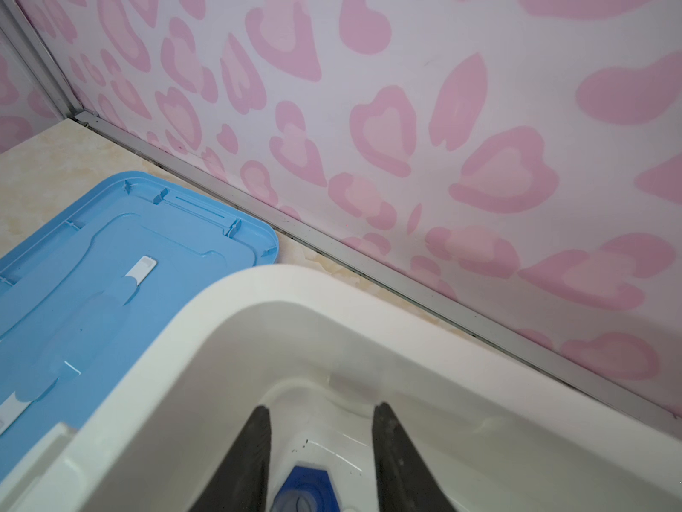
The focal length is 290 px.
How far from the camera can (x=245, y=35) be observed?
0.227m

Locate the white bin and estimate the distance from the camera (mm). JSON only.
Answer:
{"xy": [221, 301], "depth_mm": 84}

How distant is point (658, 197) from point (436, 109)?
0.425ft

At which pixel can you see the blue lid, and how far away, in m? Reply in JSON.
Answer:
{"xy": [67, 266], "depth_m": 0.270}

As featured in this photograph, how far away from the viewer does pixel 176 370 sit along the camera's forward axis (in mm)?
73

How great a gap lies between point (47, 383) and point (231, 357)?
246 millimetres

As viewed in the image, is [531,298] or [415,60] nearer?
[415,60]

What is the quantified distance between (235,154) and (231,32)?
0.125m

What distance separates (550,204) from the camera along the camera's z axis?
0.662 feet

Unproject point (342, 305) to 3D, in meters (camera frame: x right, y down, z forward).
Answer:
(0.000, 0.014, 0.086)

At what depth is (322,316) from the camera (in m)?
0.085

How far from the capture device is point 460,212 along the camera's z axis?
239 mm

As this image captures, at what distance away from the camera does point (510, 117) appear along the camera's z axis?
0.591 ft

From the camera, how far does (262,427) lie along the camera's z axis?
0.266ft

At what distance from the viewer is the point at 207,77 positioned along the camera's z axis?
10.86 inches

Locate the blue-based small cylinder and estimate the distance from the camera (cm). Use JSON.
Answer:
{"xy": [305, 492], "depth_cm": 19.2}

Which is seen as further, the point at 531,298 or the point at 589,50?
the point at 531,298

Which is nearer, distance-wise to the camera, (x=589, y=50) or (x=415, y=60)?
(x=589, y=50)

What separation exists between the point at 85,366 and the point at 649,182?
40.5cm

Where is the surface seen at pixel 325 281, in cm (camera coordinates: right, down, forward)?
(-0.5, 0.8, 9.0)
